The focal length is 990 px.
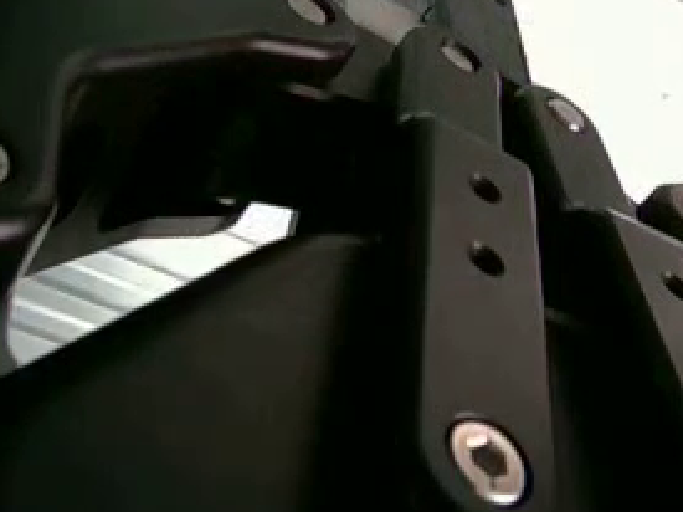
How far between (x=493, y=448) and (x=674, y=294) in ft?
0.14

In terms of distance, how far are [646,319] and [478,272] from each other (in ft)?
0.06

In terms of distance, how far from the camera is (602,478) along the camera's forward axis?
8.7cm

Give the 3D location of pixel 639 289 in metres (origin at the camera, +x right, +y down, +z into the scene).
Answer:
(0.030, 0.003, 0.099)

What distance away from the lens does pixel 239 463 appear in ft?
0.23

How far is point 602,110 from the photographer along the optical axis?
408mm

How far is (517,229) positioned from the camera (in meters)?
0.10

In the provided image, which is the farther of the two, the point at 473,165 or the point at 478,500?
the point at 473,165

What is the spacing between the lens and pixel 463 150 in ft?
0.34

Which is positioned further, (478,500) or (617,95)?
(617,95)

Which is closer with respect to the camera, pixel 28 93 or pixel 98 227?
pixel 28 93

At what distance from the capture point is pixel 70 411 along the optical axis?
0.221ft

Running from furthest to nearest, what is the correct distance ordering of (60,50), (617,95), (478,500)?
(617,95) → (60,50) → (478,500)

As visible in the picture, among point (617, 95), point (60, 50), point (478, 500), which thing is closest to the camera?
point (478, 500)

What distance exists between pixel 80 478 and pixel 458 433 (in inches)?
1.02

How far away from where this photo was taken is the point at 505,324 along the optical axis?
0.08 m

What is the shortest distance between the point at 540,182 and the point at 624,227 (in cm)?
1.6

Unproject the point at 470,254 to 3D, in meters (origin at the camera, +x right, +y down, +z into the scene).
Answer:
(0.012, 0.000, 0.091)

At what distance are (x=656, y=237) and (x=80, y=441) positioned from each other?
7.2 cm

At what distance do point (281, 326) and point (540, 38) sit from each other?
1.074 feet

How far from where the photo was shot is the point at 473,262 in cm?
8.9

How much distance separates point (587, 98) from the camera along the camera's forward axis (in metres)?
0.40

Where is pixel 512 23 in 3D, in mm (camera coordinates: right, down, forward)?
(27, -36, 150)
